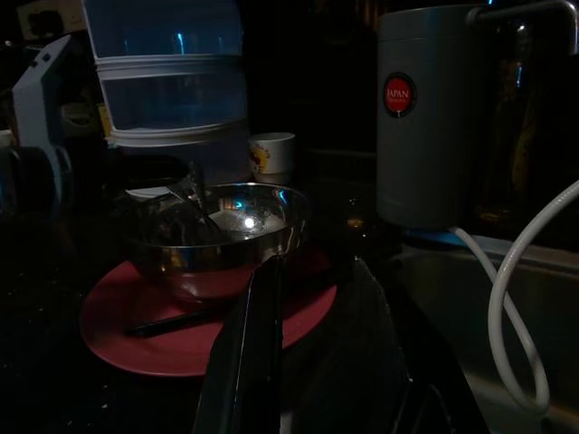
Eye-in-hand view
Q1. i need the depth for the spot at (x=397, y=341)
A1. roughly 7.3cm

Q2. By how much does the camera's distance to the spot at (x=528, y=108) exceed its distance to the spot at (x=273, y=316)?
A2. roughly 31.3cm

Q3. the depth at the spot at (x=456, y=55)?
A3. roughly 35.3cm

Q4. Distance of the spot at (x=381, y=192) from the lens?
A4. roughly 46.4cm

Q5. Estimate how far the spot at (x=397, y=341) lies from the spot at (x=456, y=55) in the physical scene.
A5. roughly 36.1cm

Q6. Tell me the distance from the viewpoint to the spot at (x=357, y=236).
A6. roughly 43.5cm

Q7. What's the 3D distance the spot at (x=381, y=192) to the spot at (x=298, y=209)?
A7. roughly 17.0cm

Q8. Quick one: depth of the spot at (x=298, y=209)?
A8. roughly 33.6cm

